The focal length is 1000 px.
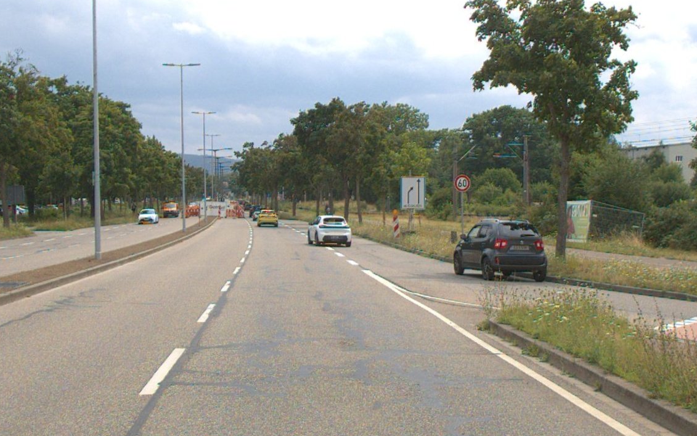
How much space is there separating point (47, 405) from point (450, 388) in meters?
3.49

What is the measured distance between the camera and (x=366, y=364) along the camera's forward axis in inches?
412

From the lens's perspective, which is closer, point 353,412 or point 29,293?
point 353,412

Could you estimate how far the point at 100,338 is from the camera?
12190mm

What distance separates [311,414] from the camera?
7.78m

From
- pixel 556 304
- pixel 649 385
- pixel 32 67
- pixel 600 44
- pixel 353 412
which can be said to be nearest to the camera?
pixel 353 412

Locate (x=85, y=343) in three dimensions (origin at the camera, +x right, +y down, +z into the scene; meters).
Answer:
(-3.14, 1.42, 11.80)

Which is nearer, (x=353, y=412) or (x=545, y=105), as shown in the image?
(x=353, y=412)

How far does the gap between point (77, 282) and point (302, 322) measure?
29.5ft

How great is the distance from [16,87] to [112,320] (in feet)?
188

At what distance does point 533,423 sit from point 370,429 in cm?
131

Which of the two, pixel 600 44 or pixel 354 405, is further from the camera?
pixel 600 44

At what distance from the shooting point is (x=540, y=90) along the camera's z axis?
2763 cm

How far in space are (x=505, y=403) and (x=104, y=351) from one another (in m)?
4.76

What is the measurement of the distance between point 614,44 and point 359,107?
156 ft

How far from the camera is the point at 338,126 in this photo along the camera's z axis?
76.7 m

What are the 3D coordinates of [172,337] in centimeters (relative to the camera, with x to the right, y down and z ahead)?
(-222, 143, 1247)

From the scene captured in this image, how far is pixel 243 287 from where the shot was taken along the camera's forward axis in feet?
69.5

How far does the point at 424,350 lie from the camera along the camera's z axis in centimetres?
1163

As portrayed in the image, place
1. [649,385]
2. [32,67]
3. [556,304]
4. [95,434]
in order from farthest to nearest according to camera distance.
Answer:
[32,67] > [556,304] > [649,385] > [95,434]

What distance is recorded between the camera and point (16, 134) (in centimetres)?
6600

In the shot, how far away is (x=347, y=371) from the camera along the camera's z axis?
9.93 metres

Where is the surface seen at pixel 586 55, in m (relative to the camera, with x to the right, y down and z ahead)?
(7.03, -4.57, 29.67)
